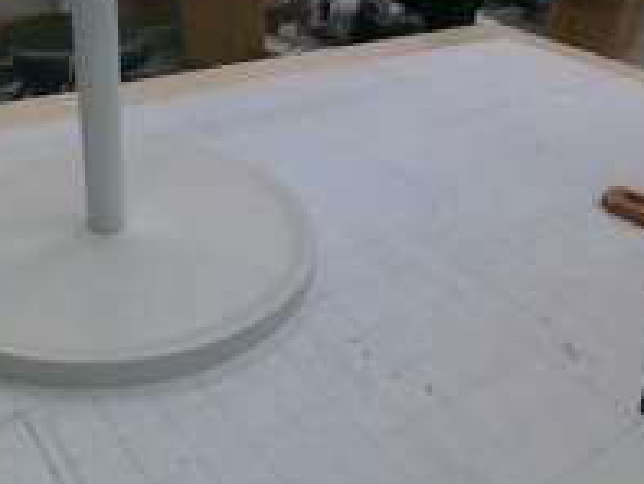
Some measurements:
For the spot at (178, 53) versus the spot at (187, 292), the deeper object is the spot at (178, 53).
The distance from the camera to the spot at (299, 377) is 291 millimetres.
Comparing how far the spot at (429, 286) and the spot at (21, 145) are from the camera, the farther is the spot at (21, 145).
